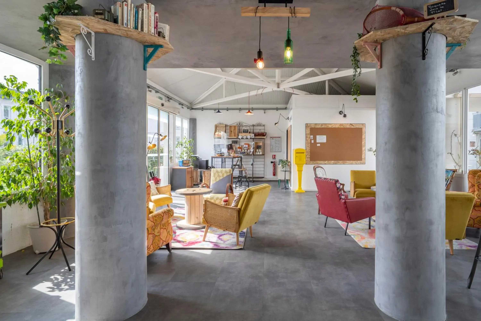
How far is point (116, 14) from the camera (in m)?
2.02
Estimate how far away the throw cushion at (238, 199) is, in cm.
384.0
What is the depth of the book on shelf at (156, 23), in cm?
223.0
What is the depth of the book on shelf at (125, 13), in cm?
202.0
